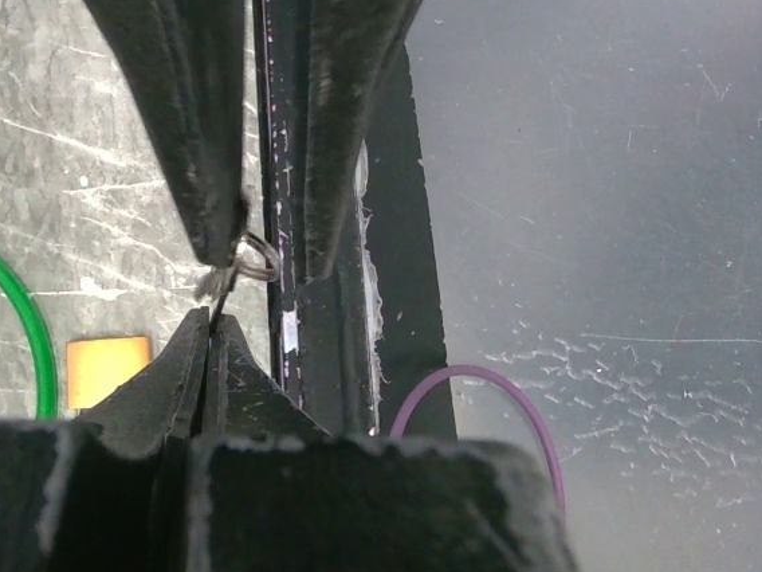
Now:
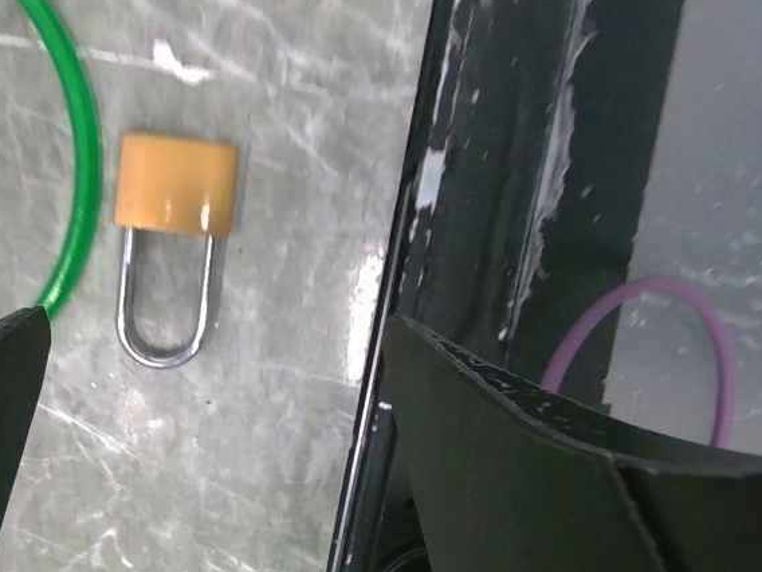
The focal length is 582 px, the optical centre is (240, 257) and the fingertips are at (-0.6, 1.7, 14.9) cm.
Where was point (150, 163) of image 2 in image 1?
[89, 361]
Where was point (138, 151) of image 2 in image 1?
[79, 354]
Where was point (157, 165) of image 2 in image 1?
[93, 362]
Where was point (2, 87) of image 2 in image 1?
out of view
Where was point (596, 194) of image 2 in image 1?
[407, 316]
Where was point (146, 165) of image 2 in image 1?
[86, 363]
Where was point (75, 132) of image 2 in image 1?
[33, 349]
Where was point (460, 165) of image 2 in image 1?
[308, 317]
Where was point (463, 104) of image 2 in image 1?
[300, 275]
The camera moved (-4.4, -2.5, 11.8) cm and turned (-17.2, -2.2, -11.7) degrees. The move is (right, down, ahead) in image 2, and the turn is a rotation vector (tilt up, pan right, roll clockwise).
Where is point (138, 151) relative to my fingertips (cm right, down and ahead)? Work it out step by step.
Match in image 1: (79, 354)
Lens distortion: small
With the camera's turn undone = (79, 354) rotated by (17.2, 2.2, 11.7) degrees = (104, 147)
Shift in x = 104 − 138 = -34 px
Pixels from centre = 104 − 240 = -136 px
Depth = (focal length × move right − pixels from centre × move ahead) ÷ shift = (582 × (-4.4) − (-136) × 11.8) ÷ (-34) = (-2560.8 − (-1604.8)) ÷ (-34) = -956 ÷ (-34) = 28.1 cm
Right of the camera = (x − centre x) × depth ÷ focal length = (138 − 240) × 28.1 ÷ 582 = -4.9 cm
Down from the camera = (y − centre y) × depth ÷ focal length = (151 − 257) × 28.1 ÷ 582 = -5.1 cm
Offset = (right, down, depth) − fingertips = (-4.9, -5.1, 28.1) − (-0.6, 1.7, 14.9) = (-4.3, -6.8, 13.2) cm
Is that point where the fingertips would close? no
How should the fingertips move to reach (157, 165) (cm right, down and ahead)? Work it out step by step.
Match in image 1: (93, 362)
Lens distortion: small
With the camera's turn undone = (93, 362) rotated by (17.2, 2.2, 11.7) degrees = (117, 157)
Shift in x = 117 − 157 = -40 px
Pixels from centre = 117 − 240 = -123 px
Depth = (focal length × move right − pixels from centre × move ahead) ÷ shift = (582 × (-4.4) − (-123) × 11.8) ÷ (-40) = (-2560.8 − (-1451.4)) ÷ (-40) = -1109.4 ÷ (-40) = 27.7 cm
Right of the camera = (x − centre x) × depth ÷ focal length = (157 − 240) × 27.7 ÷ 582 = -4.0 cm
Down from the camera = (y − centre y) × depth ÷ focal length = (165 − 257) × 27.7 ÷ 582 = -4.4 cm
Offset = (right, down, depth) − fingertips = (-4.0, -4.4, 27.7) − (-0.6, 1.7, 14.9) = (-3.4, -6.1, 12.8) cm
Is that point where the fingertips would close? no
